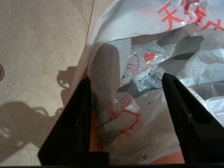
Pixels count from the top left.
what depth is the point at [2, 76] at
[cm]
40.2

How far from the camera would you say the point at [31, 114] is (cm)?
40.7

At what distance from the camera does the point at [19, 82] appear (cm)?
40.6

